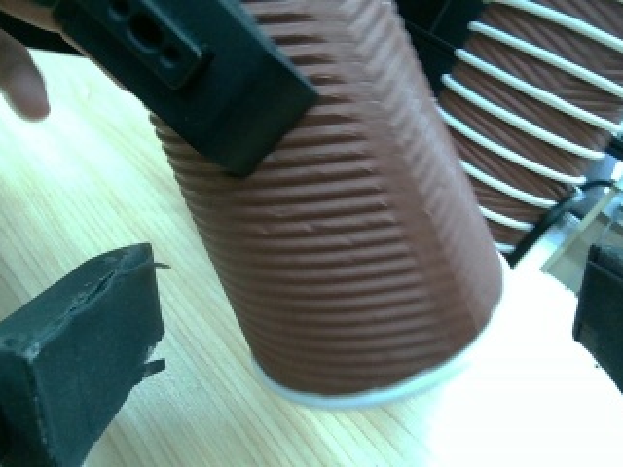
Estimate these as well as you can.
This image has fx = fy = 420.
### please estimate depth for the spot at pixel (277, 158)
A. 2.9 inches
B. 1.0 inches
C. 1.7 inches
A

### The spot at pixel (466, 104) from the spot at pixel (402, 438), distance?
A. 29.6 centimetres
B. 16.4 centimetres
B

